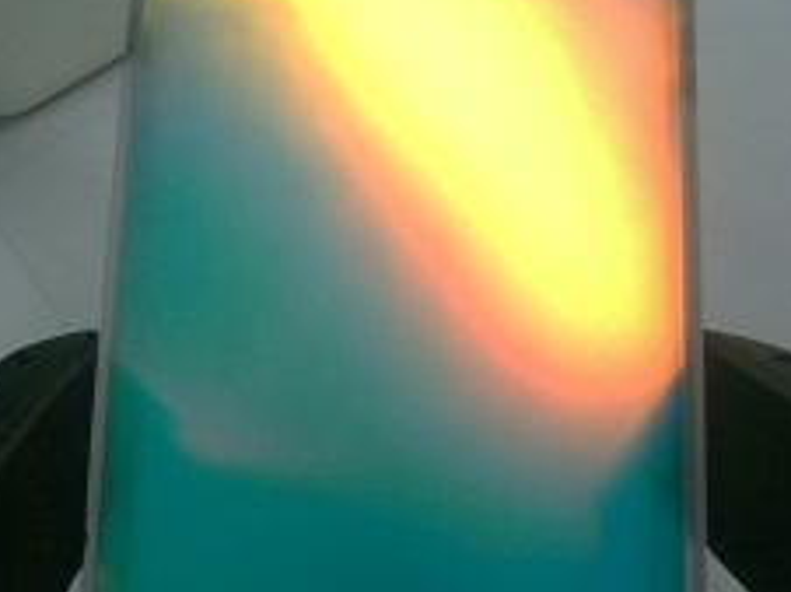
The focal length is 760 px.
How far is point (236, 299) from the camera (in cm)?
8.6
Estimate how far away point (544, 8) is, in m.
0.09
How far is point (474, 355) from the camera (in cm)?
8.3
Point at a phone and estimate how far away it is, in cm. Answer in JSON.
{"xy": [397, 583], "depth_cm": 8.1}
